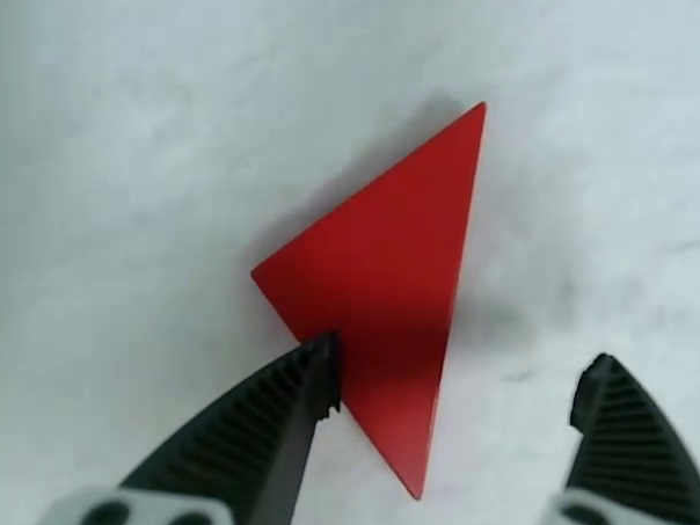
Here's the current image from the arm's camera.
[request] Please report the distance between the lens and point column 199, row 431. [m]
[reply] 0.095 m, roughly.
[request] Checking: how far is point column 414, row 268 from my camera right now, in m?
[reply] 0.128 m.
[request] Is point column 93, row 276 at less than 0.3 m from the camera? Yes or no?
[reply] Yes.
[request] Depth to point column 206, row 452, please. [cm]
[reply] Somewhere near 9.0 cm.
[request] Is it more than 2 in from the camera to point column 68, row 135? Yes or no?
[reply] Yes.
